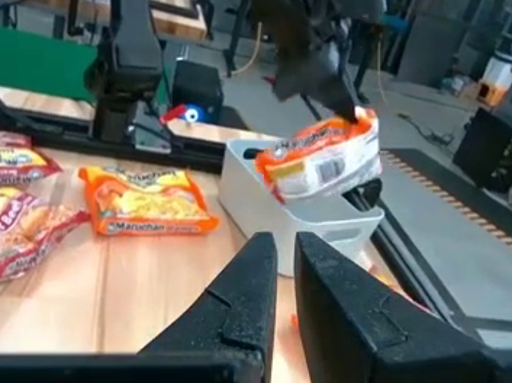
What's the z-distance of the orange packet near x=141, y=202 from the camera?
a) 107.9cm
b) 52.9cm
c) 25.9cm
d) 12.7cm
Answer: b
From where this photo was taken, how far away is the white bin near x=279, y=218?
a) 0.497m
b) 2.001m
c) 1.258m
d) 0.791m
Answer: a
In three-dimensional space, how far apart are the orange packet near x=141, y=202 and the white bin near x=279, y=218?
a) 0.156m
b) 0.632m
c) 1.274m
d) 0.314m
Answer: a
